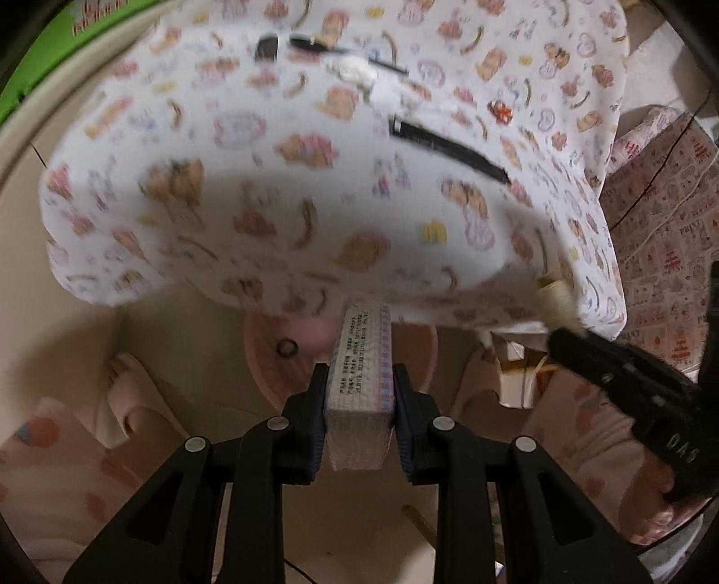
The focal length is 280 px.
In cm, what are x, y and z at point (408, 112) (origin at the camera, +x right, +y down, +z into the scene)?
(3.8, -13.9, 17.0)

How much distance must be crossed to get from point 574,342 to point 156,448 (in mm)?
484

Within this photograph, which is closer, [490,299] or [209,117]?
[209,117]

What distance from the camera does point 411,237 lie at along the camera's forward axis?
0.135 metres

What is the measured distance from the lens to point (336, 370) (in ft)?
0.355

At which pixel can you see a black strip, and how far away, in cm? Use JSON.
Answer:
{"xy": [449, 151], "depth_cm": 16.4}

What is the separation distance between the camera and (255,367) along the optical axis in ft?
0.922

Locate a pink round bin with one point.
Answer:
(269, 355)

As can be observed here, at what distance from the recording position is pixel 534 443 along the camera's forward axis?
6.2cm

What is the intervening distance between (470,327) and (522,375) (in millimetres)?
428

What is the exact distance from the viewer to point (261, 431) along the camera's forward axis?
0.247 ft

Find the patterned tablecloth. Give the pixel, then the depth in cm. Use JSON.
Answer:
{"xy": [269, 179], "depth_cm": 11.6}

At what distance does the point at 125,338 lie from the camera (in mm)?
397

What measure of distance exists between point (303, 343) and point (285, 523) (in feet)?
1.250

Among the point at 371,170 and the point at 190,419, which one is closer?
the point at 371,170

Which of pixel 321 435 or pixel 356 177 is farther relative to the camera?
pixel 356 177

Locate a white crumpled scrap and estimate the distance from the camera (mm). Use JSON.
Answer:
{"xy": [355, 69], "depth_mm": 171}

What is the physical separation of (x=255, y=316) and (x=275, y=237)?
0.636 ft

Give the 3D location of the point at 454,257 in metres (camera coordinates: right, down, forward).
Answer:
(0.053, -0.023, 0.144)

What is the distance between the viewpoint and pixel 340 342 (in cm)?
12.3

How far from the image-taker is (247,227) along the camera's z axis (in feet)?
0.418
